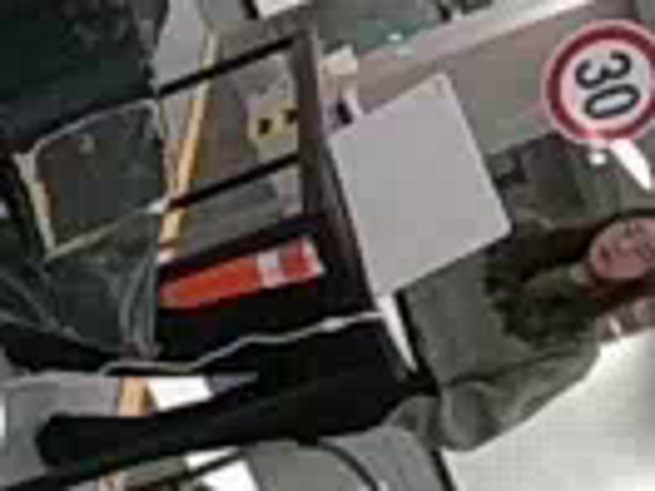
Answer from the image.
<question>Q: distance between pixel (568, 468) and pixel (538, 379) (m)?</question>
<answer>As the crow flies, pixel (568, 468) to pixel (538, 379) is 6.8 m.</answer>
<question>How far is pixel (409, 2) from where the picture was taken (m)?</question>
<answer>Seen from the camera, pixel (409, 2) lies at a depth of 7.9 m.</answer>
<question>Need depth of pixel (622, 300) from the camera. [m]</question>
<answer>The depth of pixel (622, 300) is 2.5 m.</answer>
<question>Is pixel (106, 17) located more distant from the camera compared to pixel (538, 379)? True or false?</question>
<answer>false</answer>
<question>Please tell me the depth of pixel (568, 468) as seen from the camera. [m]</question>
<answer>The range from the camera to pixel (568, 468) is 9.1 m.</answer>
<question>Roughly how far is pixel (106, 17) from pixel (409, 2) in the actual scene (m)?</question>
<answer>The distance of pixel (106, 17) from pixel (409, 2) is about 7.9 m.</answer>
